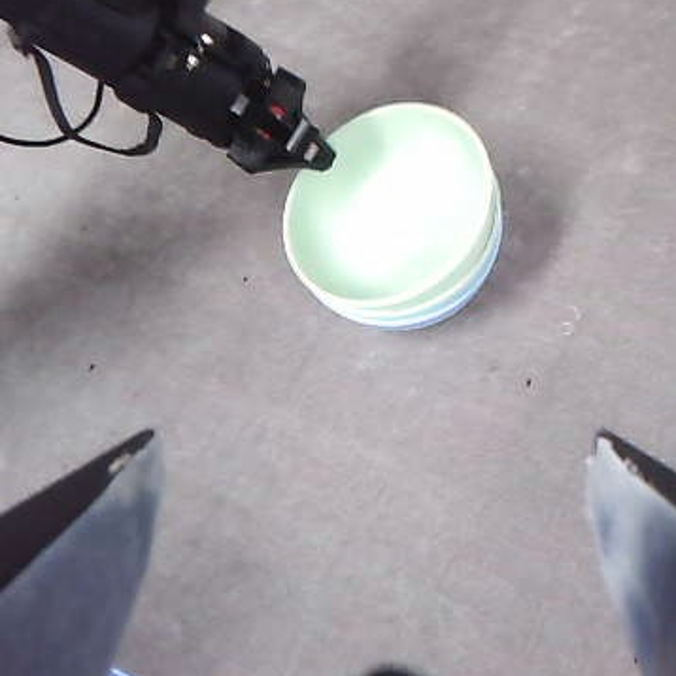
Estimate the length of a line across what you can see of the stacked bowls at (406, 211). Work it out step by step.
True size ≈ 13.9 cm
Edges: (318, 299), (480, 138)
Size in the image = √((480 − 318)² + (299 − 138)²) = 228 px
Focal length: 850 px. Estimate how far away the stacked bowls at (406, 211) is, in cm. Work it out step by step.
Depth = focal length × true size / size in the image = 850 × 13.9 / 228 = 51.8 cm
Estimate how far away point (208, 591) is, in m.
0.496
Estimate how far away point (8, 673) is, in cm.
8.5
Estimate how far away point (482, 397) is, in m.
0.528
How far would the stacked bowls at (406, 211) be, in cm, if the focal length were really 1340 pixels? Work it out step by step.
Depth = focal length × true size / size in the image = 1340 × 13.9 / 228 = 81.7 cm
